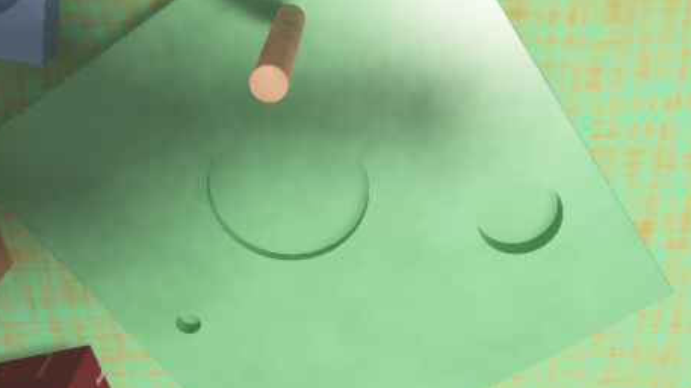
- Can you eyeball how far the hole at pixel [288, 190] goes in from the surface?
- 0.4 centimetres
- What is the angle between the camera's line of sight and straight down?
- 26 deg
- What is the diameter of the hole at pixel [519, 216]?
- 2.9 centimetres
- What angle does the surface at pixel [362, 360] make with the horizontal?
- 0 deg
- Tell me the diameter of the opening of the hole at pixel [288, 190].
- 5.4 centimetres
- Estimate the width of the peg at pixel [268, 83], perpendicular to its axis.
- 0.9 centimetres
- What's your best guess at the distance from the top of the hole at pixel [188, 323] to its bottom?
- 0.6 centimetres
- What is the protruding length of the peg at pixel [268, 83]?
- 6.4 centimetres
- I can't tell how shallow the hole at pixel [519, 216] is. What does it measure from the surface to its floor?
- 0.8 centimetres
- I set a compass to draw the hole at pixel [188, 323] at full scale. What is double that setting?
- 0.9 centimetres
